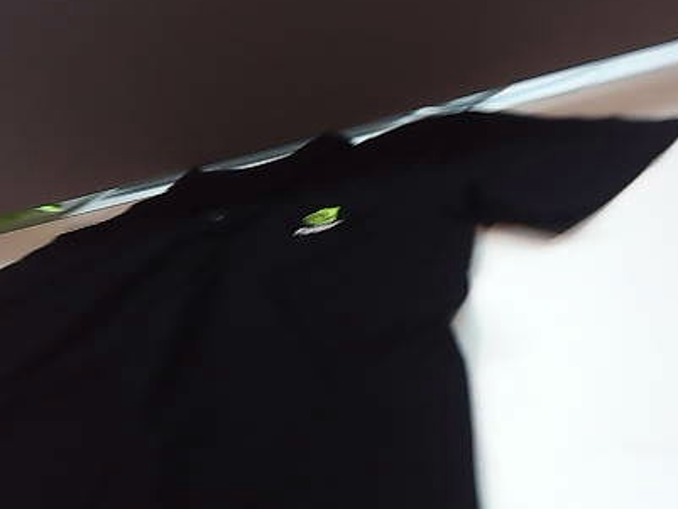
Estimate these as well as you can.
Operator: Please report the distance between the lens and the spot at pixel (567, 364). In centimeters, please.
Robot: approx. 36.9 cm
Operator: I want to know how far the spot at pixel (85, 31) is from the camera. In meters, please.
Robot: approx. 0.752 m
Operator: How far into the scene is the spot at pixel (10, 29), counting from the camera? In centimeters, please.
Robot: approx. 76.1 cm
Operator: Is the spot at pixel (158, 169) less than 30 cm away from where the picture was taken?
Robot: no
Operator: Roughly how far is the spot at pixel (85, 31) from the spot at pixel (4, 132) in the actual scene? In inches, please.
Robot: approx. 6.2 in
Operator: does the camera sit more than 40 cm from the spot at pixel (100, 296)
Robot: yes
